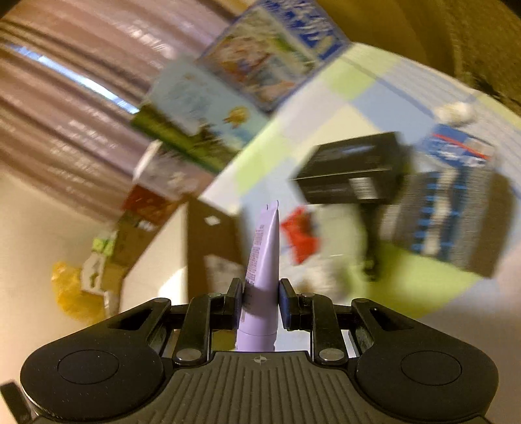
### What's the range from the camera to the black box (mm)? Format: JSON
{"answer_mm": 235}

### Can I get the width of the red packet (mm)? Format: JSON
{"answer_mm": 38}

### Can you estimate how far the black box seen at (355, 173) is from the lilac tube seen at (264, 261) (mm)? Format: JSON
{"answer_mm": 160}

### How far from the striped socks seen at (446, 209) is the red packet seen at (301, 236) (mm)? Format: JSON
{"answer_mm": 185}

